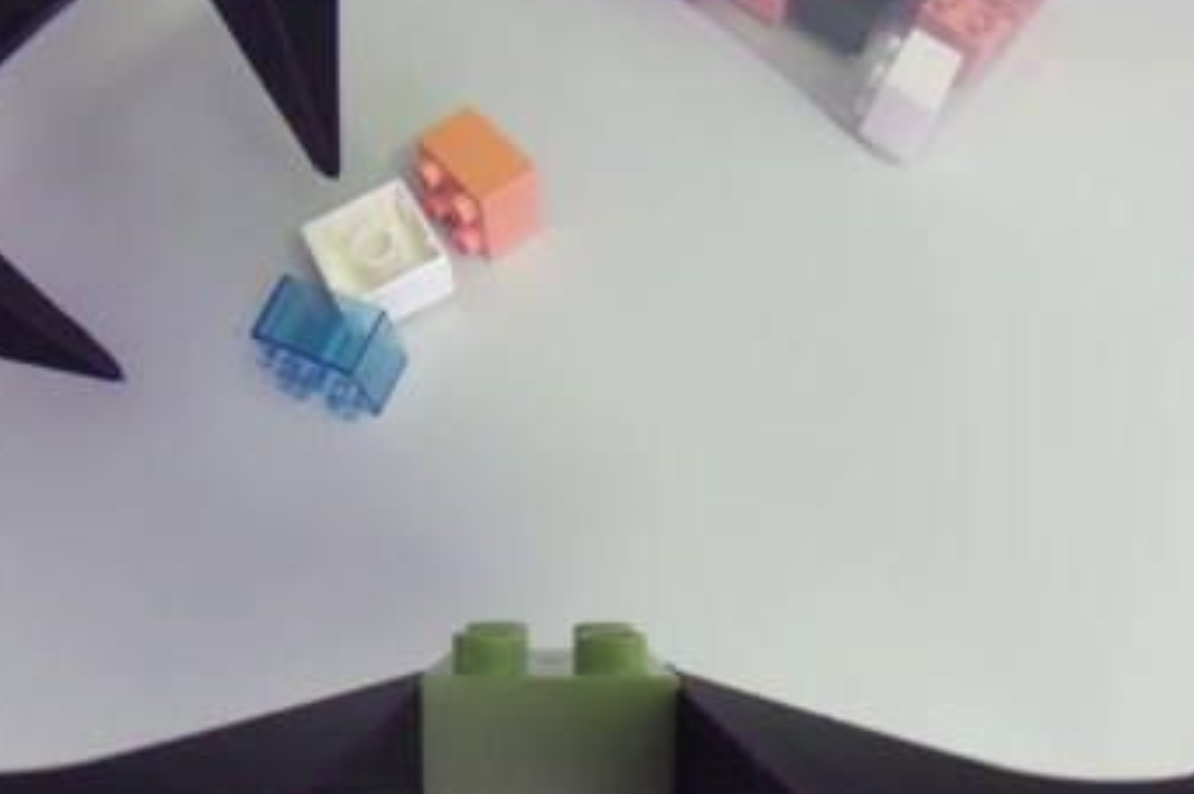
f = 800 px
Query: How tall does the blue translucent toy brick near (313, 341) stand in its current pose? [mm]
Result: ~31 mm.
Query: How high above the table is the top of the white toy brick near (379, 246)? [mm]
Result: ~23 mm.
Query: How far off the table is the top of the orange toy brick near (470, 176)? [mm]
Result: ~31 mm.
